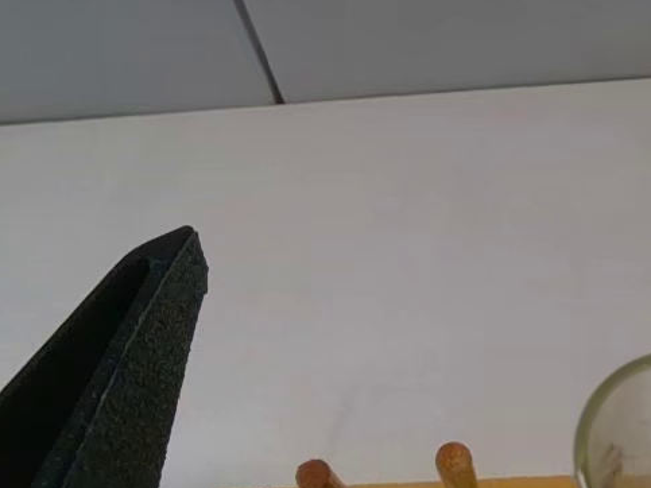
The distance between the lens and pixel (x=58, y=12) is 32 cm.
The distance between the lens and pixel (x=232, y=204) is 34 cm.
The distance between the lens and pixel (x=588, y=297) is 28 cm.
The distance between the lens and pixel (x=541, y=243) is 30 cm.
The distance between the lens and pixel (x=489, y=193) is 31 cm.
